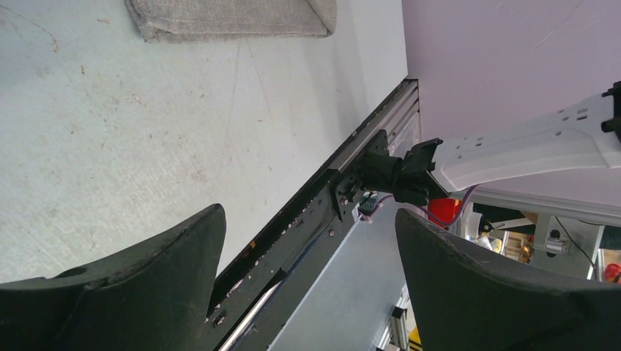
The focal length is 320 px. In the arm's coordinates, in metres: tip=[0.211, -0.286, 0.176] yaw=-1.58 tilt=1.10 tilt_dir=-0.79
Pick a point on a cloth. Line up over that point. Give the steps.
Cloth: pixel (173, 21)
Spot straight below the gripper: (135, 176)
Error right in the image ≈ 0.042 m
Error up in the image ≈ 0.121 m
Image right, in the arm's axes = (cos(yaw), sin(yaw)) = (cos(-1.58), sin(-1.58)) = (-0.009, -1.000)
Image up, in the arm's axes = (-sin(yaw), cos(yaw)) = (1.000, -0.009)
Move = error right · image right + error up · image up = 0.042 · (-0.009, -1.000) + 0.121 · (1.000, -0.009) = (0.121, -0.043) m
Goal = tip + move = (0.211, -0.286) + (0.121, -0.043) = (0.332, -0.329) m
Distance to move = √(0.121² + (-0.043)²) = 0.128 m
Lined up already (within 0.02 m)? 0.128 ≥ 0.02, so no
